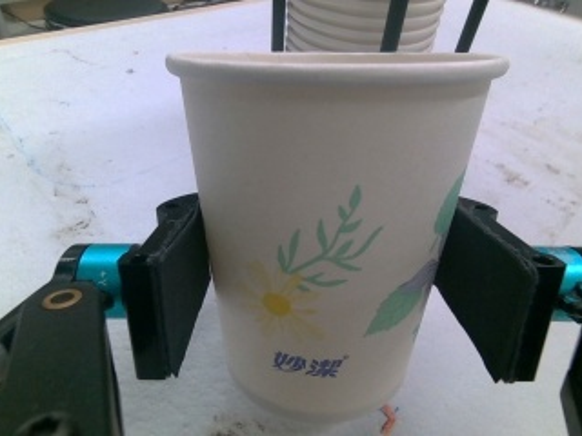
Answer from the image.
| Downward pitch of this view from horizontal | 42° |
